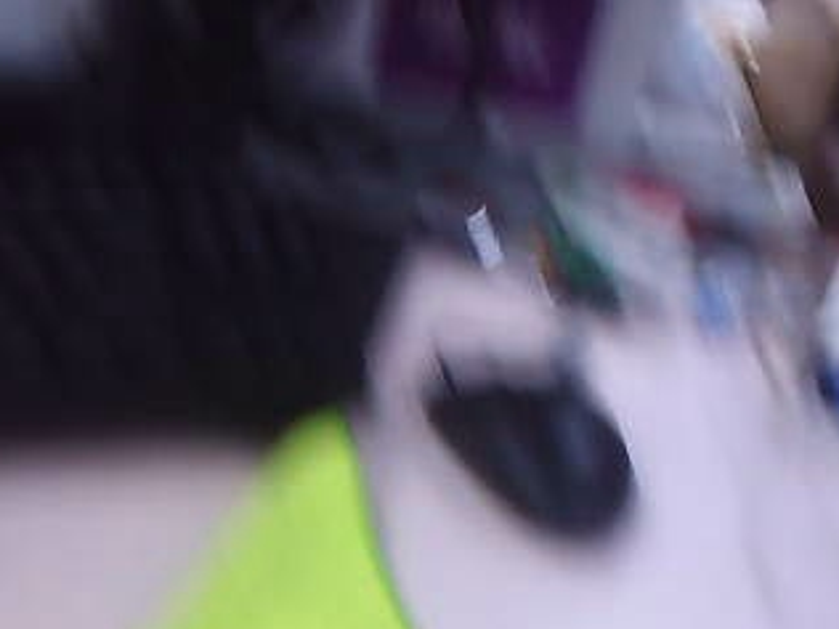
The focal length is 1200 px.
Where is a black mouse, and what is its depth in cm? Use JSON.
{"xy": [540, 444], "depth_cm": 46.0}
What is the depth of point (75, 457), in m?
0.448
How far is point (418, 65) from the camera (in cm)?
61.7
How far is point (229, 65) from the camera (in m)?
0.555
